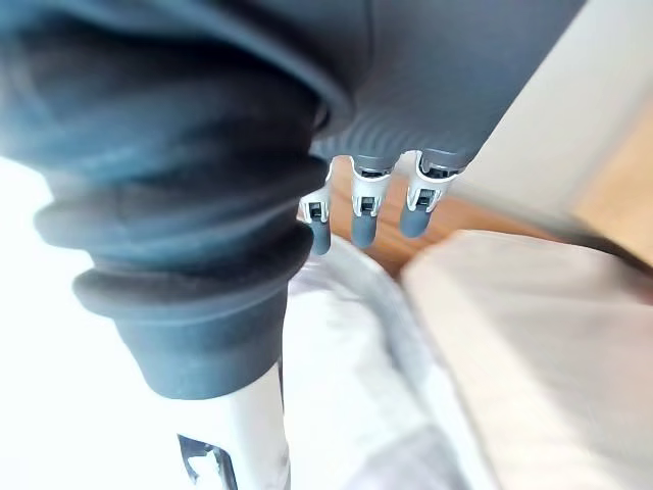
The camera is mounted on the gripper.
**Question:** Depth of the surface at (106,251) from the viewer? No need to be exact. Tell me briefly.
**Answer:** Around 6 centimeters.

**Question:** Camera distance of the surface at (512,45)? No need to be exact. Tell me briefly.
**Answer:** Close to 6 centimeters.

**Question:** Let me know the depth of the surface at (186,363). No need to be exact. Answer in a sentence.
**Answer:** That's 7 centimeters.

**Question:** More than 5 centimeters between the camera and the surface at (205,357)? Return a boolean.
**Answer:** true

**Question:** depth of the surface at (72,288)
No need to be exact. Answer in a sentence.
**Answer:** It's about 7 centimeters away.

